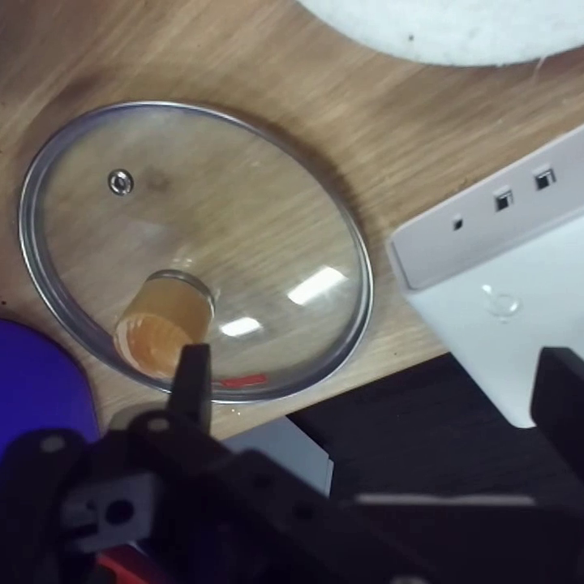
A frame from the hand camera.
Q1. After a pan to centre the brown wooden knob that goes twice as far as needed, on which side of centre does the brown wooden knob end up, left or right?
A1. Right.

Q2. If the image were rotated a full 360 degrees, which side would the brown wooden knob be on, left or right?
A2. Left.

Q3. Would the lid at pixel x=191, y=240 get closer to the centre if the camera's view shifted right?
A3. No.

